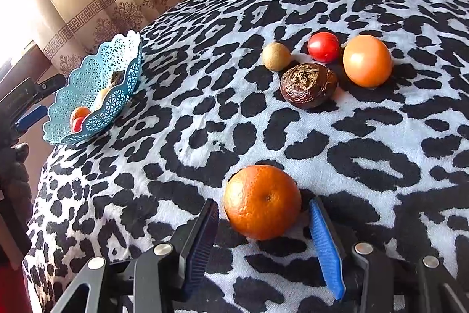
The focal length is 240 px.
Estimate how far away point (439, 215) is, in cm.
9.6
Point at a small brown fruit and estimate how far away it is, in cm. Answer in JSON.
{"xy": [276, 55], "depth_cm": 19.3}
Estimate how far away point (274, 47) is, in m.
0.195
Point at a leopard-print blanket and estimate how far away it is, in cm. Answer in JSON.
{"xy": [436, 136], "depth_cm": 12.0}
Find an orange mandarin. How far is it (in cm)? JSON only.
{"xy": [262, 202], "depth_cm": 10.3}
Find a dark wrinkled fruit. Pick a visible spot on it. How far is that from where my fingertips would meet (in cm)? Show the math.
Where the fingertips would meet: at (265, 208), depth ≈ 12.9 cm
Dark wrinkled fruit: at (307, 85), depth ≈ 15.7 cm
Ahead = object depth - fingertip depth = 15.7 - 12.9 = 2.8 cm
Right of the fingertips ≈ 2.9 cm
Down from the fingertips ≈ -7.7 cm
Straight-line distance = √(ahead² + right² + down²) = √(2.8² + 2.9² + (-7.7)²) = 8.7 cm
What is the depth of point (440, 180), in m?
0.105
